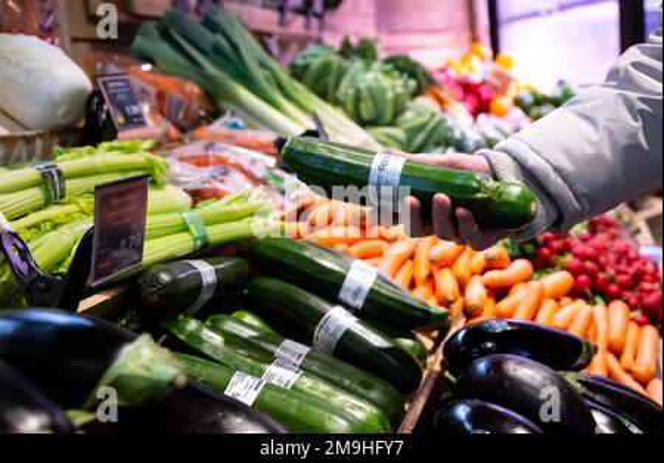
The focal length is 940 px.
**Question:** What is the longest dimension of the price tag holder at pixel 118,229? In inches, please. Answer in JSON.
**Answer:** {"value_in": 4.0}

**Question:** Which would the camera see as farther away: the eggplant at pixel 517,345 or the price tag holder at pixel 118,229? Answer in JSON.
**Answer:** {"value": "eggplant"}

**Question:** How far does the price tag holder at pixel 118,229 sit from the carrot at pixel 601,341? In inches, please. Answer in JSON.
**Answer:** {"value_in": 32.4}

